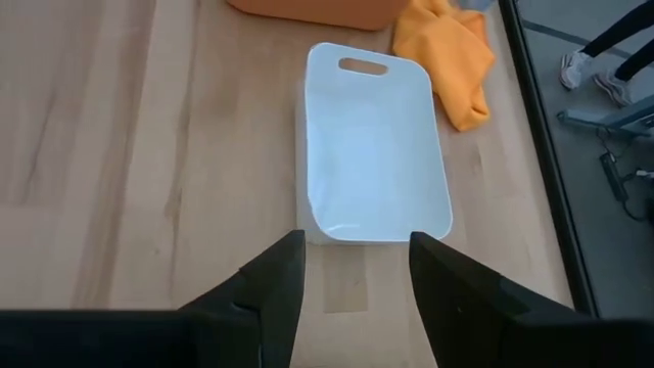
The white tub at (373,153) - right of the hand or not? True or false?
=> true
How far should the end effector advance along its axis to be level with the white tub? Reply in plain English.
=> The forward distance from the fingertips along the gripper's axis to the white tub is 29.2 cm.
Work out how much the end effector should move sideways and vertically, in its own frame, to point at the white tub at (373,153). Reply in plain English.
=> To center the white tub at (373,153) on the tool axis, the gripper moves 4.2 cm to the right and 4.9 cm down.
